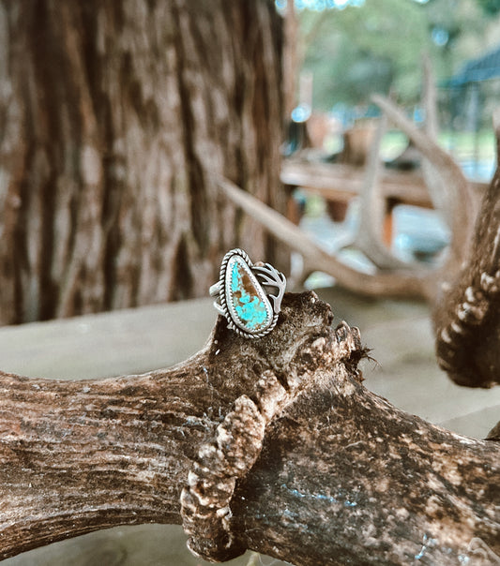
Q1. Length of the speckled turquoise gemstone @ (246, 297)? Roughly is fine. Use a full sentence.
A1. The longest measurement of the speckled turquoise gemstone @ (246, 297) is around 1 in.

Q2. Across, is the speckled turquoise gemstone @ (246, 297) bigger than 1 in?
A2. nope

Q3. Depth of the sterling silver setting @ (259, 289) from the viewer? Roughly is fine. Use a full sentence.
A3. The depth of the sterling silver setting @ (259, 289) is 10 in.

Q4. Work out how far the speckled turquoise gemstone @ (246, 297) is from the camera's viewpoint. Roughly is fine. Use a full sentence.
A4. Looking through the camera, the speckled turquoise gemstone @ (246, 297) is about 10 in away.

